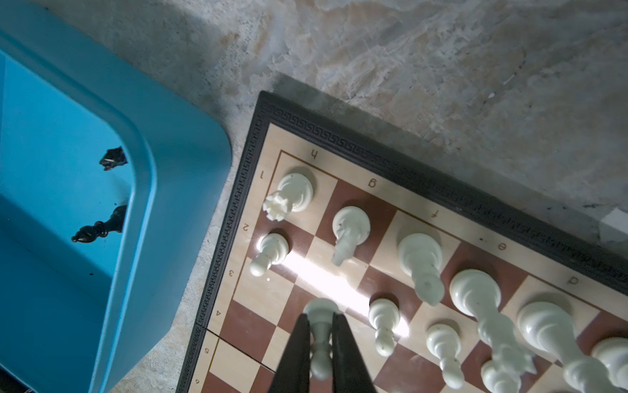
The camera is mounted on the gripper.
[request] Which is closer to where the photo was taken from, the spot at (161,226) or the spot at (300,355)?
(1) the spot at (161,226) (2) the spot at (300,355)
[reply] 2
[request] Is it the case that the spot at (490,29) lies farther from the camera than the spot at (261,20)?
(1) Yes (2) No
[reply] 2
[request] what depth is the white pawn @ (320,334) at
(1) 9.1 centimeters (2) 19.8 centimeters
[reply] 1
